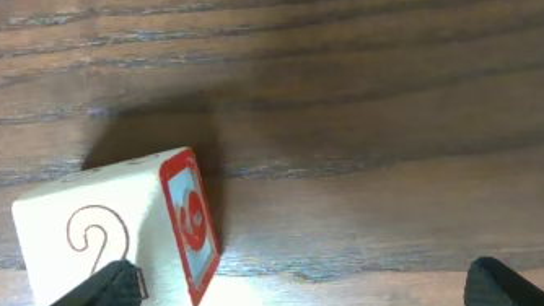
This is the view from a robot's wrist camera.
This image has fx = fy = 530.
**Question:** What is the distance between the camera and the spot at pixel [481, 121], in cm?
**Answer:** The depth is 12.4 centimeters.

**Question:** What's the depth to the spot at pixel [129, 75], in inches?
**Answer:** Its depth is about 5.1 inches.

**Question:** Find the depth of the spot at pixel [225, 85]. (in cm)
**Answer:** Looks like 12.8 centimeters.

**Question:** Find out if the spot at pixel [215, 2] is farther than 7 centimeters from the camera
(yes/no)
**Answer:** Yes

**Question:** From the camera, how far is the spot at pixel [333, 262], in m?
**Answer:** The spot at pixel [333, 262] sits about 0.132 meters away.

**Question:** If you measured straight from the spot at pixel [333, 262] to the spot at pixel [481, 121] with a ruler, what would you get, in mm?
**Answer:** They're about 50 millimeters apart.

